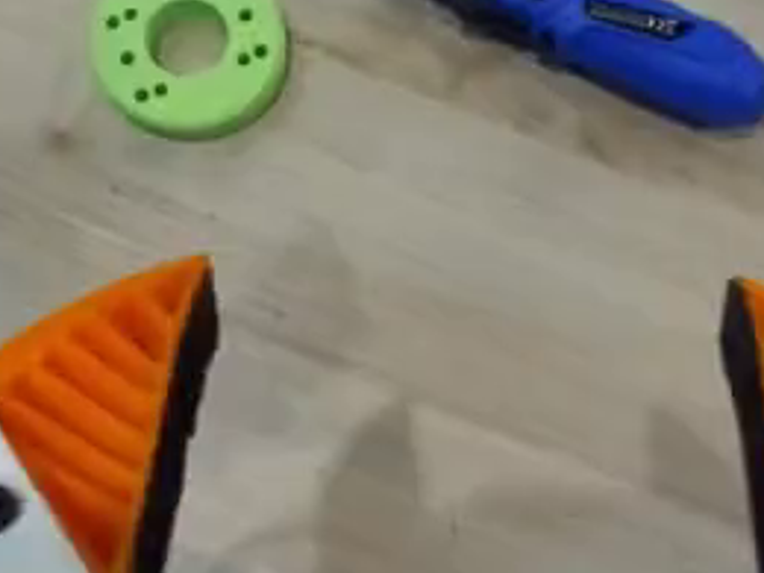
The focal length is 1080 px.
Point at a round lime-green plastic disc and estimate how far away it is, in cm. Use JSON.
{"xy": [195, 107], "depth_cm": 48.9}
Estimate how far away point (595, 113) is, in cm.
52.1
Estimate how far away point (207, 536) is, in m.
0.466
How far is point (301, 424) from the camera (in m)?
0.479
